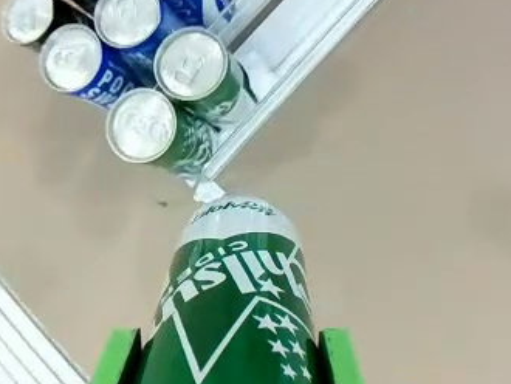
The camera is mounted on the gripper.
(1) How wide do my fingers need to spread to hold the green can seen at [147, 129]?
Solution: ~4.4 cm
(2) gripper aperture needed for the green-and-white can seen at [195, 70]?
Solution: ~4.6 cm
